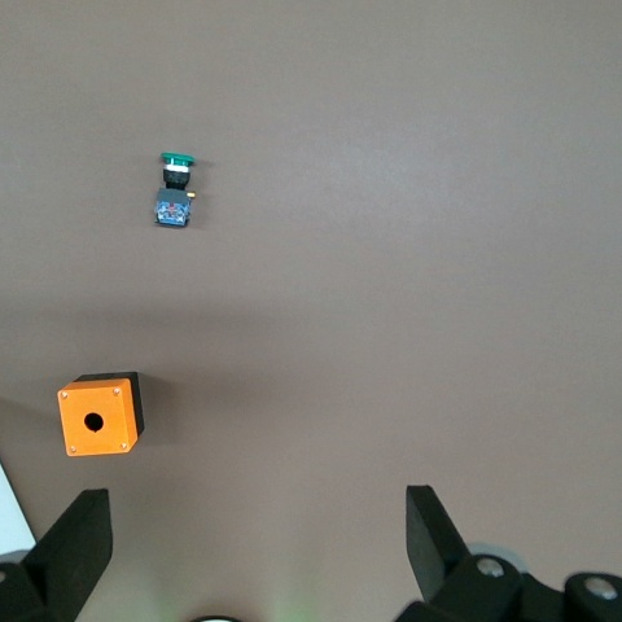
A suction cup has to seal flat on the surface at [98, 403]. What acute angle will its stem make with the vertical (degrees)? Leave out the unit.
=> 2
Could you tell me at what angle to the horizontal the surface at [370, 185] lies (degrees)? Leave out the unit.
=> 0
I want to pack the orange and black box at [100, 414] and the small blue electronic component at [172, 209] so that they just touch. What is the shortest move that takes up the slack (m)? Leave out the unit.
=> 0.177
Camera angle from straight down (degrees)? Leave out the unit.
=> 10
